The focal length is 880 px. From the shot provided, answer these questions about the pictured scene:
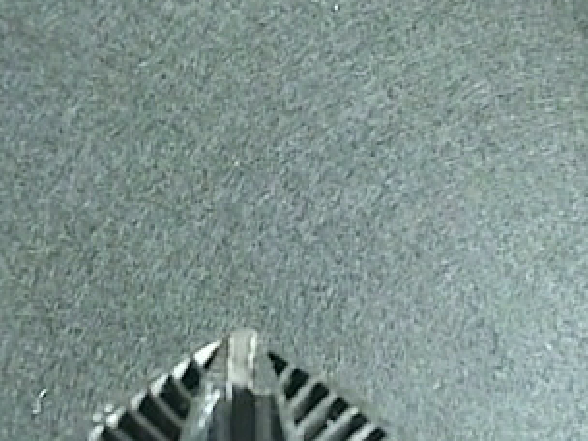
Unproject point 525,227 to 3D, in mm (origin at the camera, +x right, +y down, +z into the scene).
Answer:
(53, 2, 200)

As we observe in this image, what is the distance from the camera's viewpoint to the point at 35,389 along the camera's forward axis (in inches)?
6.32

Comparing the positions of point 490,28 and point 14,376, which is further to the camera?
point 490,28

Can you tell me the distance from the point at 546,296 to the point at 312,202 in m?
0.056

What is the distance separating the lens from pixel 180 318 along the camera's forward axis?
172 mm

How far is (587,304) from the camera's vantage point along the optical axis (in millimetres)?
194

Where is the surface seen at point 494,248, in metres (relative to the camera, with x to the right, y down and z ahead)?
(0.045, 0.006, 0.196)

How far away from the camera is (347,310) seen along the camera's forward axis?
18.1cm

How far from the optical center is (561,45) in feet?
0.736

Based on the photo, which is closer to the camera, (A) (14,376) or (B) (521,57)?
(A) (14,376)

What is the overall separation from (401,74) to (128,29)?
64 millimetres

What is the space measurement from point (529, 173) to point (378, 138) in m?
0.038

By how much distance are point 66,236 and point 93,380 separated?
0.029 meters

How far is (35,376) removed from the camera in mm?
161

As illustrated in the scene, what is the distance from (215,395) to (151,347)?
54 mm

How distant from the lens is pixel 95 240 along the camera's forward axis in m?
0.175

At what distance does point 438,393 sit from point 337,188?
4.9 cm

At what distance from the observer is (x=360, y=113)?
202 millimetres

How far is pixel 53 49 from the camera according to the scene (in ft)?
0.621

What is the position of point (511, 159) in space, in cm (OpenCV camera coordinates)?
(5.2, -1.4, 20.7)
